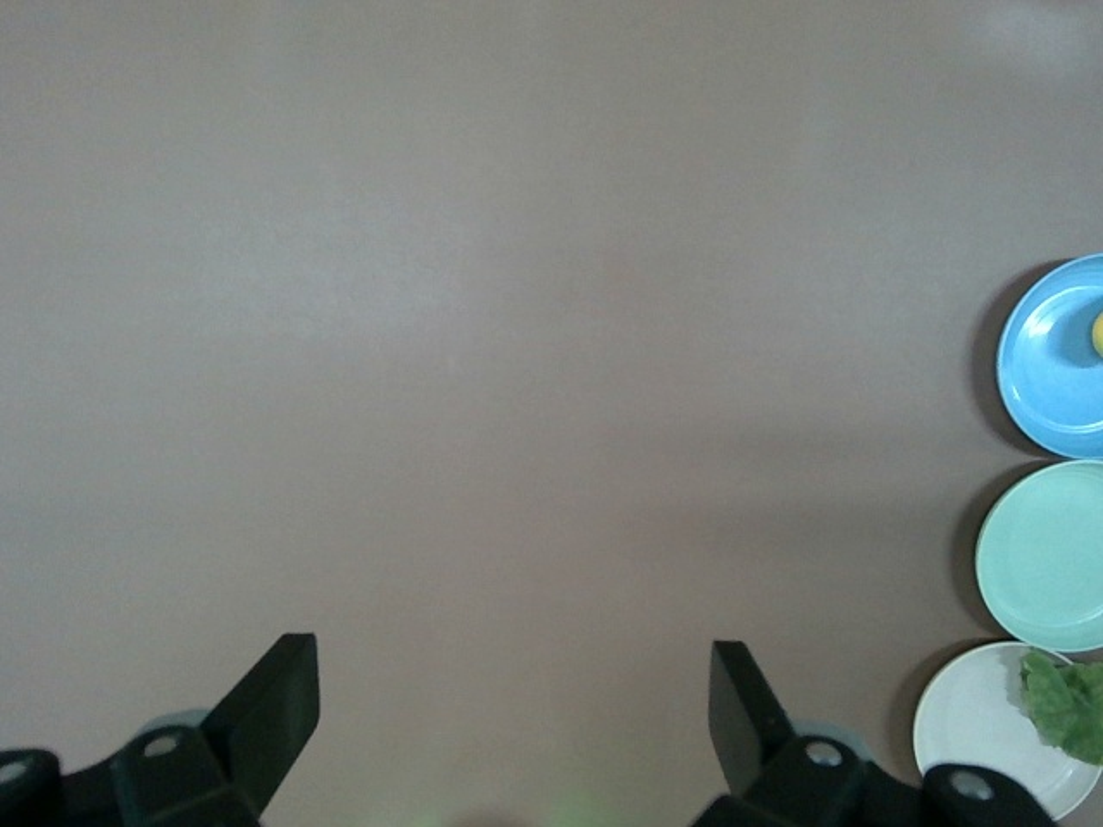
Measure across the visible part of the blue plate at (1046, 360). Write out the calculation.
Real size ~ 16.7 cm
Edges: (1049, 274), (1049, 448)
Size in the image = 448 - 274 = 174 px
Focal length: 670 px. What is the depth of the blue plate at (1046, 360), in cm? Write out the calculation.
Distance = focal length * real size / size in the image = 670 * 16.7 / 174 = 64.3 cm
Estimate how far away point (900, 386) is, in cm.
66.0
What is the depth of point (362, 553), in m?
0.683
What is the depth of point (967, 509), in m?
0.674
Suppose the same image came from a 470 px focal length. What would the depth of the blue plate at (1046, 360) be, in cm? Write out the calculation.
Distance = focal length * real size / size in the image = 470 * 16.7 / 174 = 45.1 cm
